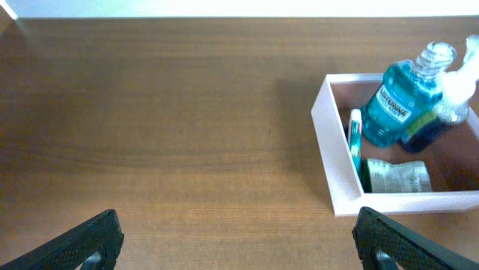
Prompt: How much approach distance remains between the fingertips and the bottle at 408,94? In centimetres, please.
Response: 24.0 centimetres

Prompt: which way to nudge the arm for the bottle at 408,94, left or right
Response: Right

